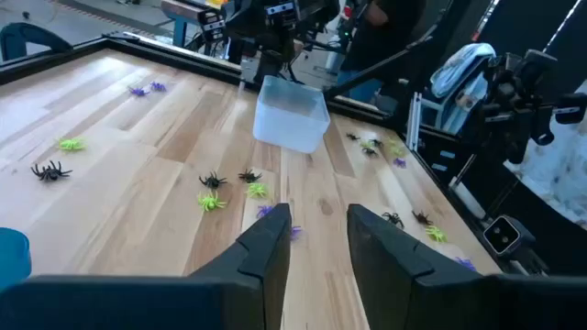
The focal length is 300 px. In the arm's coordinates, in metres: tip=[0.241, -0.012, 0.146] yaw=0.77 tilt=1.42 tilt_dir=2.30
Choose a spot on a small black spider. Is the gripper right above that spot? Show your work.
Small black spider: at (48, 173)
Where the gripper would land: below the image
Error right in the image: about -0.235 m
Error up in the image: about 0.179 m
Image right, in the arm's axes = (cos(yaw), sin(yaw)) = (cos(0.77), sin(0.77)) = (0.718, 0.696)
Image up, in the arm's axes = (-sin(yaw), cos(yaw)) = (-0.696, 0.718)
Move = error right * image right + error up * image up = -0.235 * (0.718, 0.696) + 0.179 * (-0.696, 0.718) = (-0.293, -0.035) m
Goal = tip + move = (0.241, -0.012) + (-0.293, -0.035) = (-0.052, -0.047) m
Length of the move = sqrt((-0.293)^2 + (-0.035)^2) = 0.295 m
Lined up (within 0.02 m)? 0.295 >= 0.02, so no
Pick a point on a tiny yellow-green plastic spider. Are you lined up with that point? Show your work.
Tiny yellow-green plastic spider: at (208, 202)
Where the gripper would land: below the image
Error right in the image: about -0.070 m
Error up in the image: about 0.195 m
Image right, in the arm's axes = (cos(yaw), sin(yaw)) = (cos(0.77), sin(0.77)) = (0.718, 0.696)
Image up, in the arm's axes = (-sin(yaw), cos(yaw)) = (-0.696, 0.718)
Move = error right * image right + error up * image up = -0.070 * (0.718, 0.696) + 0.195 * (-0.696, 0.718) = (-0.186, 0.091) m
Goal = tip + move = (0.241, -0.012) + (-0.186, 0.091) = (0.055, 0.079) m
Length of the move = sqrt((-0.186)^2 + 0.091^2) = 0.207 m
Lined up (within 0.02 m)? 0.207 >= 0.02, so no
